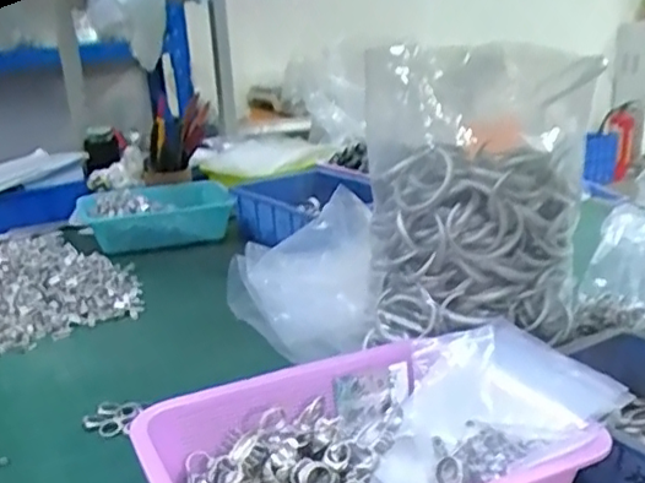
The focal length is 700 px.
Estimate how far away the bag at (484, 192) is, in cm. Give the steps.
Opposite edges: (481, 44), (481, 325)
Actual size ≈ 27.2 cm
Size in pixels = 325 - 44 = 281 px
Depth = focal length × actual size / size in pixels = 700 × 27.2 / 281 = 67.8 cm
